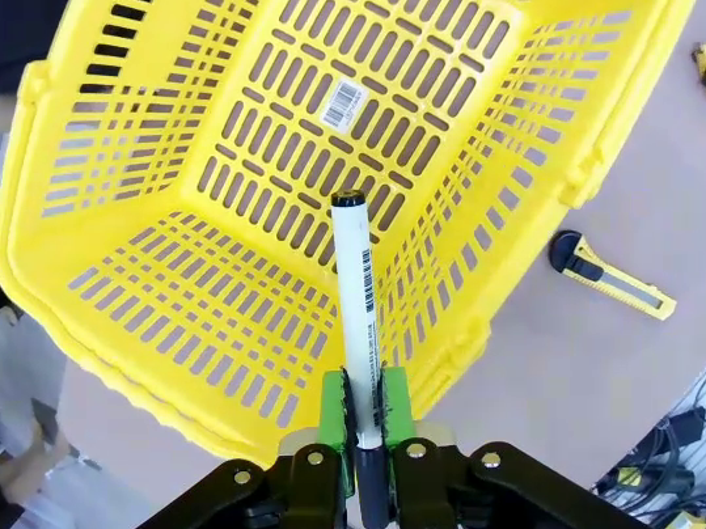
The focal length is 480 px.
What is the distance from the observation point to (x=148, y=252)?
326 mm

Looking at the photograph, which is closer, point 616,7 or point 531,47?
point 616,7

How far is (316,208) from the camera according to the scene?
388 mm

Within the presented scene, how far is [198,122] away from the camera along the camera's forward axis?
0.360m

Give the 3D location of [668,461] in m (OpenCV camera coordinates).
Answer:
(0.483, 0.302, 0.565)

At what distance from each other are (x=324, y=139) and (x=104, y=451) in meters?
0.509

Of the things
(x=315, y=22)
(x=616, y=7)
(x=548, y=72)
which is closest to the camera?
(x=616, y=7)

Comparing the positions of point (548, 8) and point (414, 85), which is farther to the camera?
point (414, 85)

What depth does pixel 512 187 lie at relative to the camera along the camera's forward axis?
21.8 cm

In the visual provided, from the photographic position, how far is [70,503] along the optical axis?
6.685 ft

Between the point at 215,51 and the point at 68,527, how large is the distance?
2.885m

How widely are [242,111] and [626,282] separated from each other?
0.359 meters

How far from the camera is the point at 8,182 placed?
0.213m

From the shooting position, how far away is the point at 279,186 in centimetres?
38.6

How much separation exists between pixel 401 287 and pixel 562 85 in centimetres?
16.5

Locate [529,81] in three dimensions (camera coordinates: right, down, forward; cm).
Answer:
(11.0, -11.1, 26.3)

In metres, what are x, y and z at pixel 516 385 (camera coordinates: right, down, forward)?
(0.156, 0.115, 0.423)

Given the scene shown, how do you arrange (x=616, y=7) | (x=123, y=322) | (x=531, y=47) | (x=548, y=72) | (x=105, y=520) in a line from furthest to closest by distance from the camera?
(x=105, y=520)
(x=531, y=47)
(x=123, y=322)
(x=548, y=72)
(x=616, y=7)

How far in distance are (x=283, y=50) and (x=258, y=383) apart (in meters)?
0.253

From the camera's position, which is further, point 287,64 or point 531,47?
point 287,64

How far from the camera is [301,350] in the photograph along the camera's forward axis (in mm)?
329

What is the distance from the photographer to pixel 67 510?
6.793 ft

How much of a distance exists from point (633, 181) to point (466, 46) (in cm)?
17.8
